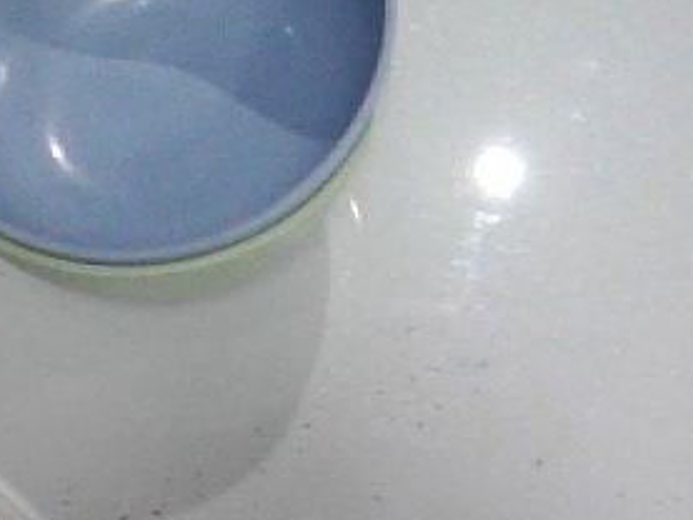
Prompt: depth from camera for the surface at (354, 433)
Options: 89.0 centimeters | 34.7 centimeters | 142.6 centimeters | 55.6 centimeters
Response: 34.7 centimeters

Prompt: Estimate depth: the surface at (516, 48).
Options: 41.0 centimeters | 61.8 centimeters
Response: 41.0 centimeters

Prompt: Tell me the distance from the viewpoint to the surface at (549, 173).
Options: 38.9 centimeters | 66.9 centimeters
Response: 38.9 centimeters

